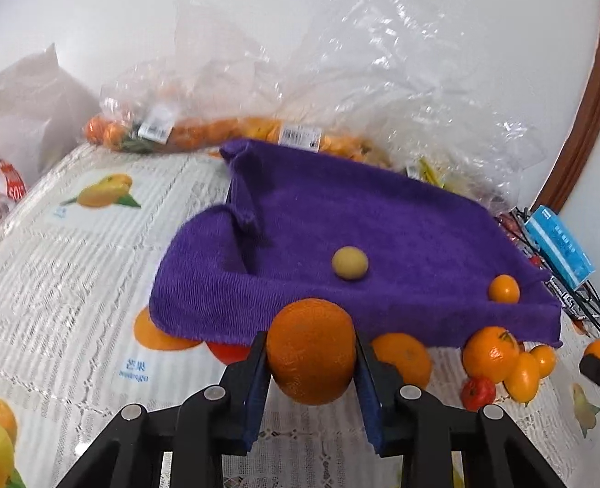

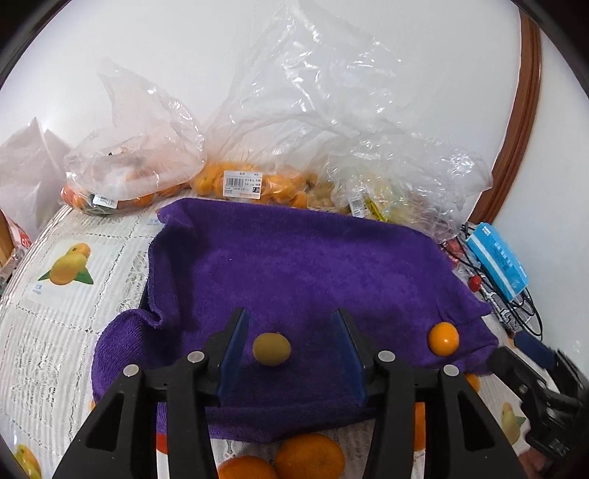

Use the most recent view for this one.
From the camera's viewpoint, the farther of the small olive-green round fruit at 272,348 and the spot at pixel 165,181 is the spot at pixel 165,181.
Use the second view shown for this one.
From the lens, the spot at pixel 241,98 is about 6.3 in away.
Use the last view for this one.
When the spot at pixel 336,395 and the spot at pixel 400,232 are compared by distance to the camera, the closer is the spot at pixel 336,395.
